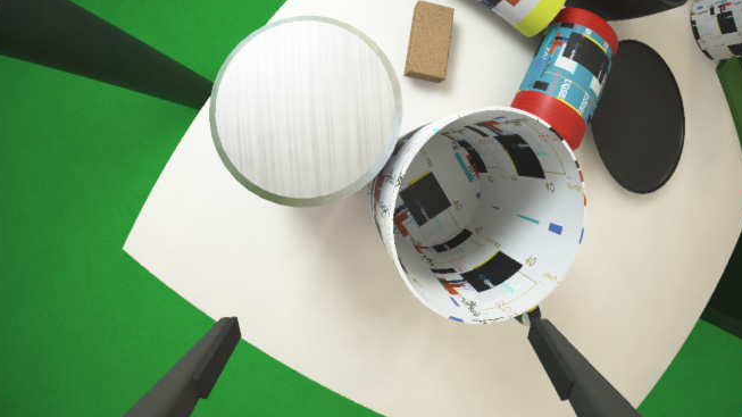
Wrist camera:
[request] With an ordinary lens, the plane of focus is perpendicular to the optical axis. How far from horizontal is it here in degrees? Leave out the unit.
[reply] 11
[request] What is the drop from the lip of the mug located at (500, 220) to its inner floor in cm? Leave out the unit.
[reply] 11.1
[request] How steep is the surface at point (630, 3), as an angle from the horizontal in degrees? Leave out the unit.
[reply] 87
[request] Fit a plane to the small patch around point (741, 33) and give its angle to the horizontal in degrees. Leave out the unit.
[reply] 90
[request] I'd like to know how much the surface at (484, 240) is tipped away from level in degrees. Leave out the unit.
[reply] 88
